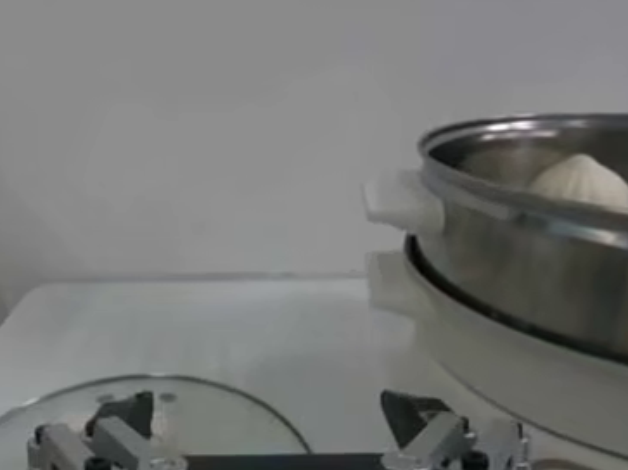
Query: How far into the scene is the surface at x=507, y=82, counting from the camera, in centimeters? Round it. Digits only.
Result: 65
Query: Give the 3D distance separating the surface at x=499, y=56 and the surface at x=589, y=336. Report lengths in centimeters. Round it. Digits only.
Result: 44
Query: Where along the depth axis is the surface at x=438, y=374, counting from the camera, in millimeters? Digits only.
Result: 372
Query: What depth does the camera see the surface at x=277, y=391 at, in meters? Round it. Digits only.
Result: 0.49
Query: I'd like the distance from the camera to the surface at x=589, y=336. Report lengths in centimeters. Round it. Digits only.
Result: 28
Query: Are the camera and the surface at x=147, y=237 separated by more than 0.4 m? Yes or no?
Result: yes
